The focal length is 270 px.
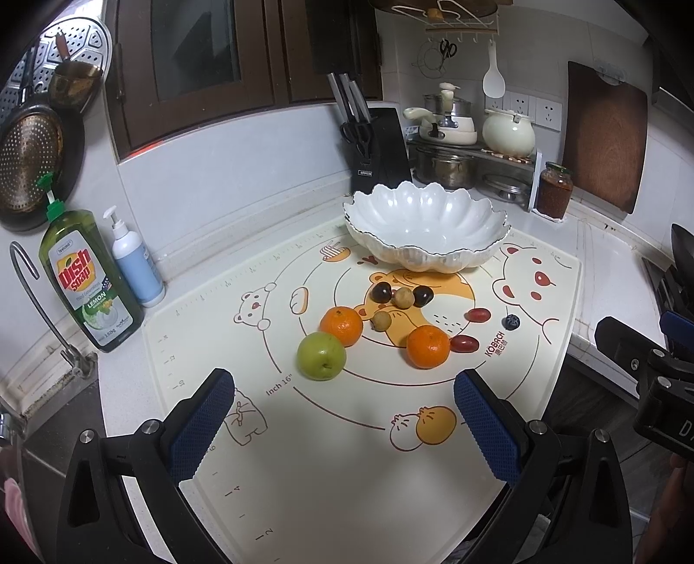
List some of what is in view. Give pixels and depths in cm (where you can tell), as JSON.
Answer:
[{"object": "red grape", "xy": [464, 343], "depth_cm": 26.7}, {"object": "blueberry", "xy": [512, 321], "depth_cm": 28.3}, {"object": "printed mat", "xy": [330, 477], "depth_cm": 18.8}, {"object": "knife block", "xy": [382, 148], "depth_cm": 54.5}, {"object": "dish soap bottle", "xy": [89, 278]}, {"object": "empty scalloped bowl", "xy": [427, 226], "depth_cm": 49.0}]

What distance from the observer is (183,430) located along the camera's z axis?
0.211 feet

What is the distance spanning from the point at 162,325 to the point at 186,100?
17.30 inches

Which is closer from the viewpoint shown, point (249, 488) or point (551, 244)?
point (249, 488)

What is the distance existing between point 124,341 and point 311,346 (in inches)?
13.33

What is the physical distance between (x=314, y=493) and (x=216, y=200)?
1.661 feet

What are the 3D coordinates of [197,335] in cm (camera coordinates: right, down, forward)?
(-20.3, 5.6, 32.7)

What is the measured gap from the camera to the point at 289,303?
1.192 feet

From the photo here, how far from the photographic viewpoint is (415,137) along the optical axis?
0.686m

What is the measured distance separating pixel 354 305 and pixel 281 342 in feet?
0.345

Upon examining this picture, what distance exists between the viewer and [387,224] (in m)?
0.499

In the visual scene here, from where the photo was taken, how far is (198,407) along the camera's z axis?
76mm

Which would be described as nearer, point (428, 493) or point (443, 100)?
point (428, 493)

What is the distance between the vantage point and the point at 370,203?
49.6 centimetres

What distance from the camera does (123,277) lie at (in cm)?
33.4

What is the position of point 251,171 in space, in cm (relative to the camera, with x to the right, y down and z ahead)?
(-19.0, -25.4, 48.4)

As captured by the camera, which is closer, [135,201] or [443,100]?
[135,201]

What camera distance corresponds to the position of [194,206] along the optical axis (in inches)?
17.01
